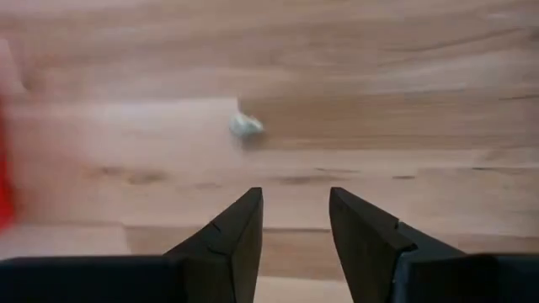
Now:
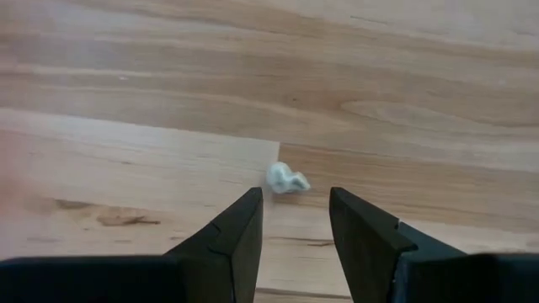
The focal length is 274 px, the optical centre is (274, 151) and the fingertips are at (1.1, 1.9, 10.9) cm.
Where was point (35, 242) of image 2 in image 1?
[93, 201]
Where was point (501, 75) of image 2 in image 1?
[395, 9]
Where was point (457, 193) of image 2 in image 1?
[397, 119]
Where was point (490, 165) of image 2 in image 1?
[418, 88]
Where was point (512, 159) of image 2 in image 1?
[436, 79]
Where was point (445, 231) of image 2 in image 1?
[397, 157]
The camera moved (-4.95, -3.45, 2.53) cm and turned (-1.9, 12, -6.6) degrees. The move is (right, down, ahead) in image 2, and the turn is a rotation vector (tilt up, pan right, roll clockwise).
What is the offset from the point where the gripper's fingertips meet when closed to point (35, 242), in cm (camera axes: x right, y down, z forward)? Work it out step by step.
In image 1: (93, 201)
Lens distortion: small
Without the rotation = (93, 201) rotated by (1.9, -12, 6.6) degrees = (-8, 172)
Parallax in y = 172 - 242 = -70 px
Pixels from centre = 172 - 151 = 21 px
Depth = (focal length * move down - pixels from centre * move ahead) / parallax = (274 * (-3.45) - 21 * 2.53) / (-70) = (-945.3 - 53.13) / (-70) = -998.43 / (-70) = 14.3 cm
Right of the camera ≈ -12.7 cm
Down from the camera ≈ 4.9 cm
From the fingertips = (right, down, depth) - fingertips = (-12.7, 4.9, 14.3) - (1.1, 1.9, 10.9) = (-13.8, 3.0, 3.4) cm
Would closing now pinch that exact spot? no
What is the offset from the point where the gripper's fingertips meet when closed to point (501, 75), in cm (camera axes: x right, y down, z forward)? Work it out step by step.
In image 1: (395, 9)
Lens distortion: small
Without the rotation = (395, 9) rotated by (1.9, -12, 6.6) degrees = (348, 19)
Parallax in x = 348 - 501 = -153 px
Pixels from centre = 348 - 274 = 74 px
Depth = (focal length * move right - pixels from centre * move ahead) / parallax = (274 * (-4.95) - 74 * 2.53) / (-153) = (-1356.3 - 187.22) / (-153) = -1543.52 / (-153) = 10.1 cm
Right of the camera = (x - centre x) * depth / focal length = (501 - 274) * 10.1 / 274 = 8.4 cm
Down from the camera = (y - centre y) * depth / focal length = (75 - 151) * 10.1 / 274 = -2.8 cm
From the fingertips = (right, down, depth) - fingertips = (8.4, -2.8, 10.1) - (1.1, 1.9, 10.9) = (7.3, -4.7, -0.8) cm
Would closing now pinch that exact spot? no
